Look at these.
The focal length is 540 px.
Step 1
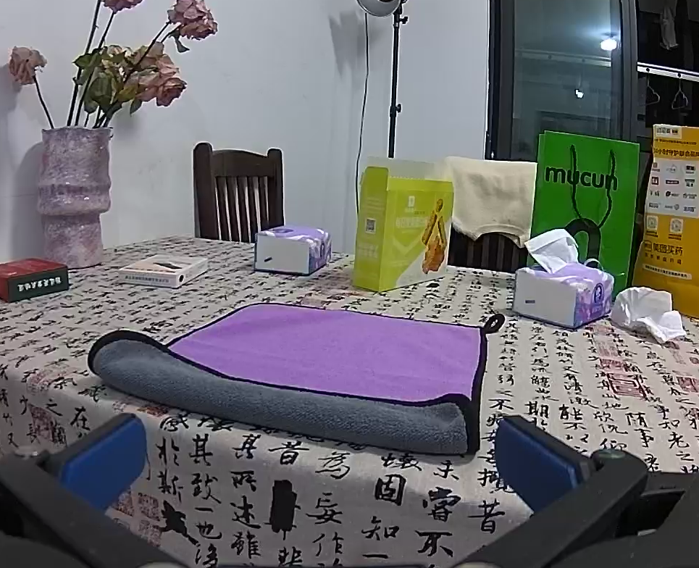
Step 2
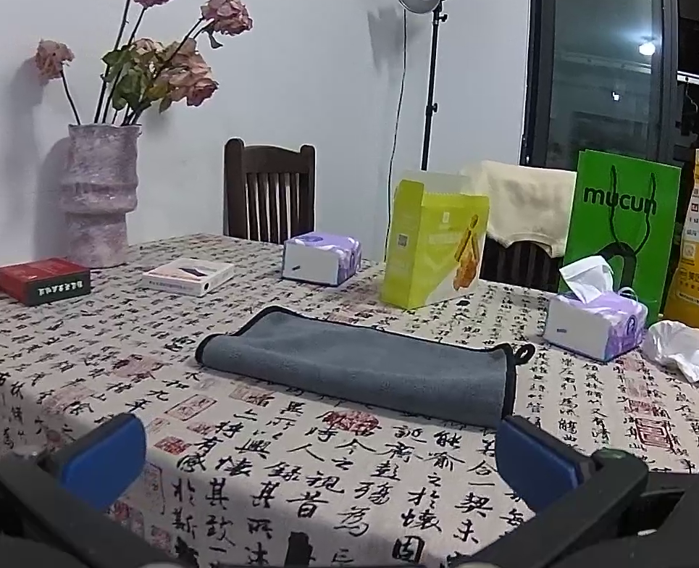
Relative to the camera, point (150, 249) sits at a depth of 1.036 m.
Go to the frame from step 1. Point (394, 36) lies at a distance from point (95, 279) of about 1.747 m.
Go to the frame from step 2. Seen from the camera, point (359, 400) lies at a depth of 0.462 m.
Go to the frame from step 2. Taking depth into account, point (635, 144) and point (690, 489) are 2.461 m apart.
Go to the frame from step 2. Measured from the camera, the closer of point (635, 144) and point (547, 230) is point (547, 230).
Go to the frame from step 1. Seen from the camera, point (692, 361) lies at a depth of 0.541 m.
